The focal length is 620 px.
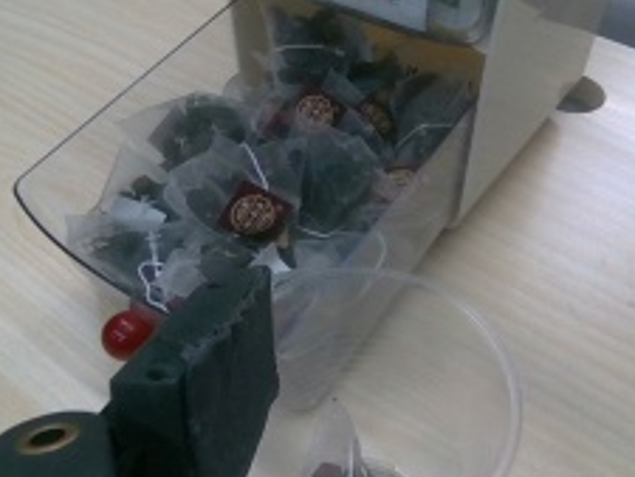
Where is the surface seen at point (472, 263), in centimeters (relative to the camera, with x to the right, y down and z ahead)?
(7.2, 1.2, 27.7)

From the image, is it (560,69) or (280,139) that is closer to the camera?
(280,139)

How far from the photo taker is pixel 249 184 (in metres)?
0.215

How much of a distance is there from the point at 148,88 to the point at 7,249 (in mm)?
102

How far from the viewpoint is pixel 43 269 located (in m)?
0.285

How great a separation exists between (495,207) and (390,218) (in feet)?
0.380

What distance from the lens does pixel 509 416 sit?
124 millimetres

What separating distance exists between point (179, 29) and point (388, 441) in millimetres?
315

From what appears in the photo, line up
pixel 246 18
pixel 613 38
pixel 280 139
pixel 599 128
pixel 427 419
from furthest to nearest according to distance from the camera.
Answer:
pixel 613 38 > pixel 599 128 > pixel 246 18 > pixel 280 139 > pixel 427 419

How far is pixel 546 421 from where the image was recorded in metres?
0.223

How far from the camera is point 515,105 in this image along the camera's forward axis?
0.851 feet

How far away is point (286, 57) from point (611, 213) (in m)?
0.177

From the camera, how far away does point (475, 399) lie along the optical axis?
144mm

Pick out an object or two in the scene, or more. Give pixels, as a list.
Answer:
- clear cup [399, 424]

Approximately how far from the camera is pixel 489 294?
264mm

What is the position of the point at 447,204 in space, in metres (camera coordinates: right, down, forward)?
(0.055, -0.014, 0.253)

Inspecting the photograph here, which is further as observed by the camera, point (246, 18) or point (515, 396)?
point (246, 18)

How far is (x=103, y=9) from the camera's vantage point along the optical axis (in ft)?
1.452
